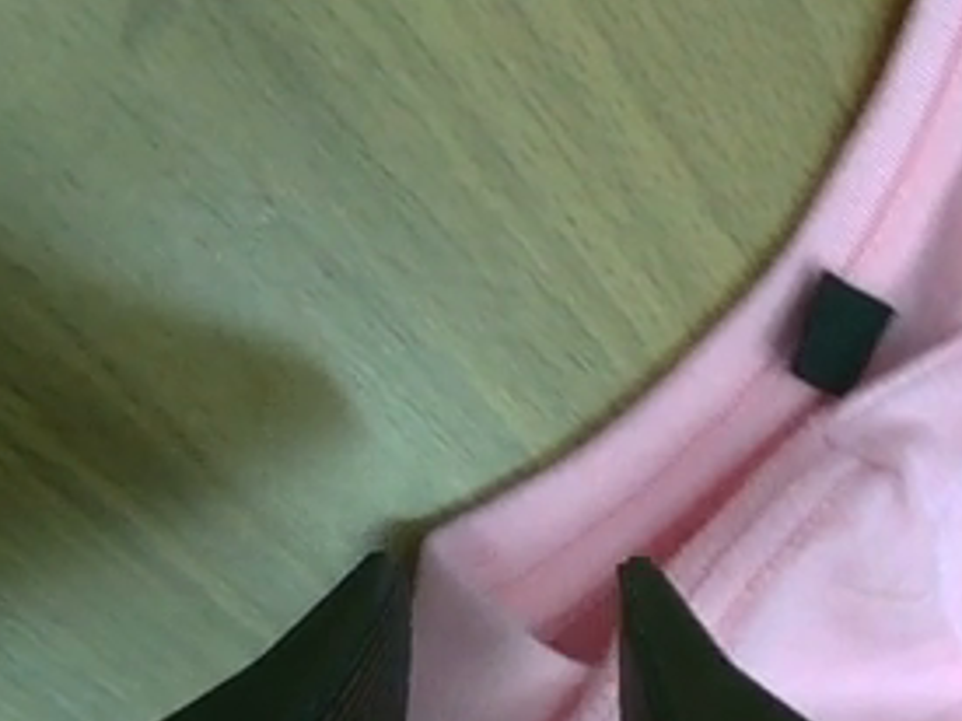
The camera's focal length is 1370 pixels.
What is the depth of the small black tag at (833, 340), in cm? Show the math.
Real span ≈ 1.6 cm
Opposite edges: (811, 386), (860, 289)
Span in pixels = √((860 - 811)² + (386 - 289)²) = 109 px
Depth = focal length · real span / span in pixels = 1370 · 1.6 / 109 = 20.1 cm
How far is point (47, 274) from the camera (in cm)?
14.1
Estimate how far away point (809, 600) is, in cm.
19.9
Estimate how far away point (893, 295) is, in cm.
20.4
